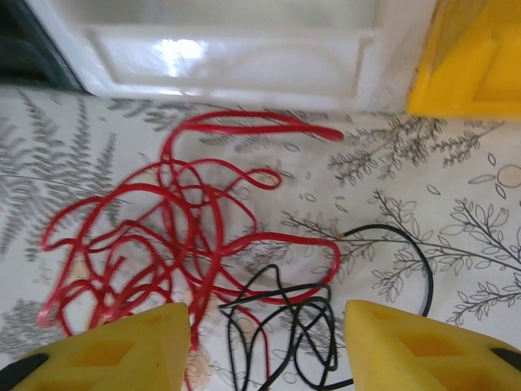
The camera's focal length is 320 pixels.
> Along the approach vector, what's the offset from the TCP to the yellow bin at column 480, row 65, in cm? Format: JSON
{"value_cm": 1.8}
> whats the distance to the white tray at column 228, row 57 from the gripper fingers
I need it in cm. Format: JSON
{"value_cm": 8.2}
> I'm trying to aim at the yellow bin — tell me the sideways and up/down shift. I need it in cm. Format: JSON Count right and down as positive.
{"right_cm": 5.5, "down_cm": -6.8}
